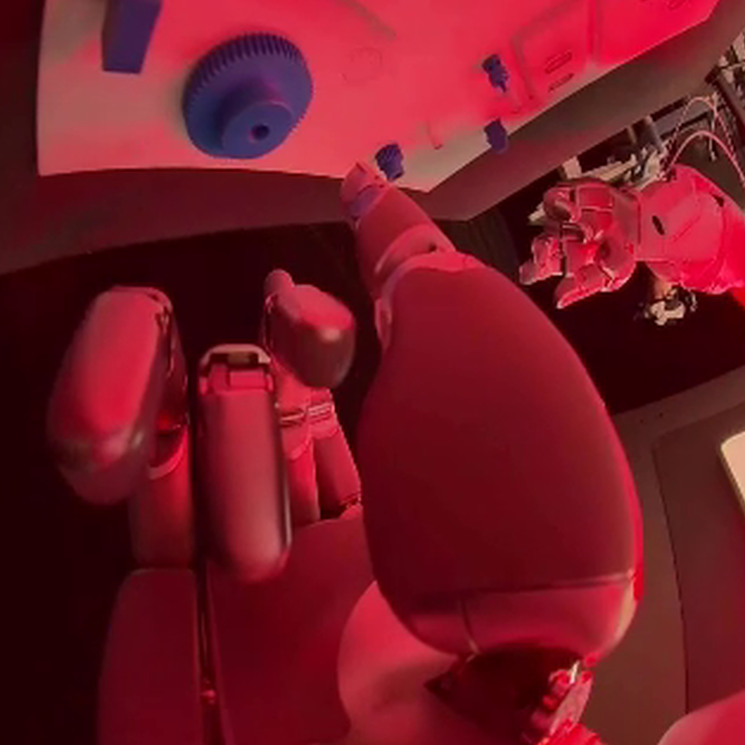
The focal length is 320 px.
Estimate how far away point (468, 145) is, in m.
0.310
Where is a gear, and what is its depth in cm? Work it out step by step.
Position in the image: (245, 93)
Endpoints: (247, 36), (247, 157)
Apparent span = 157 - 36 = 121 px
Real span: about 4.4 cm
Distance from the camera = focal length * real span / apparent span = 320 * 4.4 / 121 = 11.6 cm
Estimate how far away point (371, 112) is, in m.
0.192
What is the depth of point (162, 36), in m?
0.081
